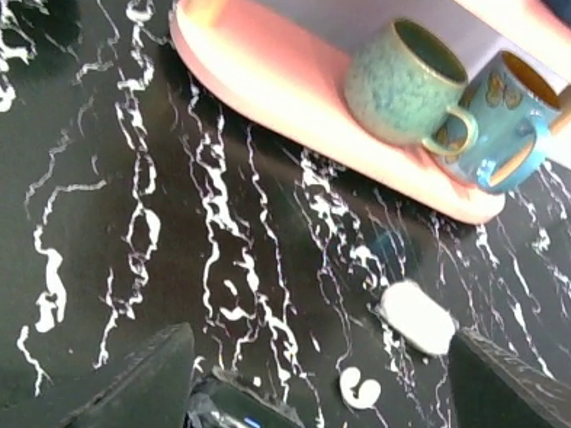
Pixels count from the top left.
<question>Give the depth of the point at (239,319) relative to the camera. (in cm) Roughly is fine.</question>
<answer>~36 cm</answer>
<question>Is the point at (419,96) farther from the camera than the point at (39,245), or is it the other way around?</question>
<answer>the point at (419,96)</answer>
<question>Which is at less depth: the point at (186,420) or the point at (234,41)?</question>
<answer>the point at (186,420)</answer>
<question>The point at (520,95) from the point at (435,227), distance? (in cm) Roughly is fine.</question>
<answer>~15 cm</answer>
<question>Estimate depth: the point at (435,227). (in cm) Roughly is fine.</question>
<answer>~56 cm</answer>
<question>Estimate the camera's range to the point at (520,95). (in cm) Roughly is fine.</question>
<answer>~51 cm</answer>
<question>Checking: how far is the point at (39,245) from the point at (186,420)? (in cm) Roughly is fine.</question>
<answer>~13 cm</answer>
